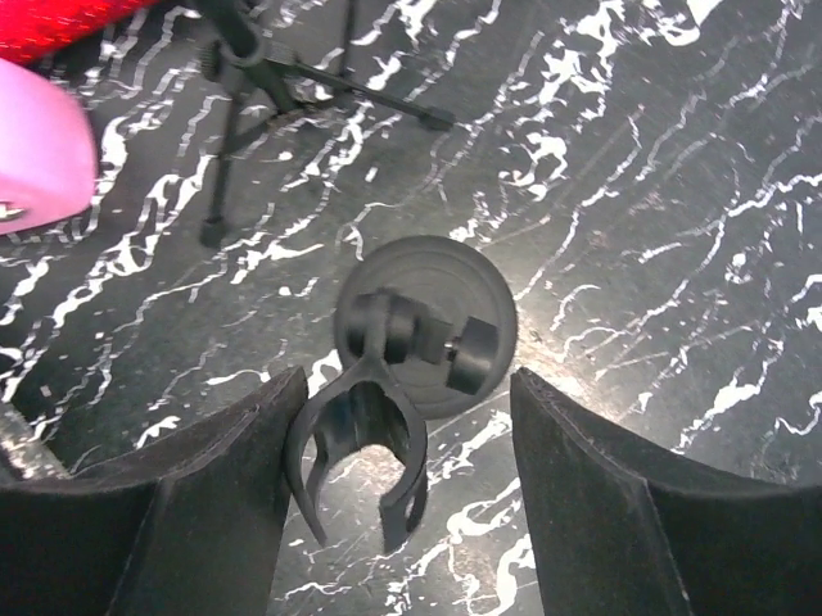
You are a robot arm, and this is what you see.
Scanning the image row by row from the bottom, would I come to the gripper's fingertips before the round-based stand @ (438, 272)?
Yes.
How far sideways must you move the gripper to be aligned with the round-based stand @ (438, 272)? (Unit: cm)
Close to 1.8 cm to the right.
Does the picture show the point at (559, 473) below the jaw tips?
Yes.
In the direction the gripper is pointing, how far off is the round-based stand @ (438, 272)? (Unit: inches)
5.8 in from the fingertips.
